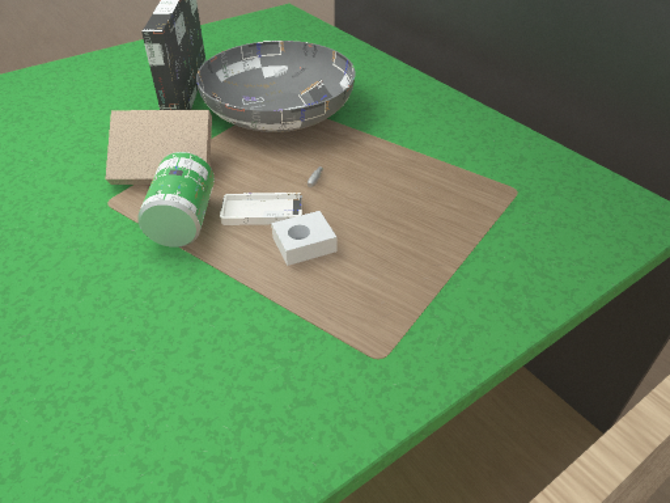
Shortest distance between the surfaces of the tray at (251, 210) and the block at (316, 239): 1.4cm
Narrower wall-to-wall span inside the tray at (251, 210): 4.6cm
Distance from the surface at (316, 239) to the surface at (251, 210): 12.3cm
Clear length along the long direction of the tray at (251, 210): 9.9cm
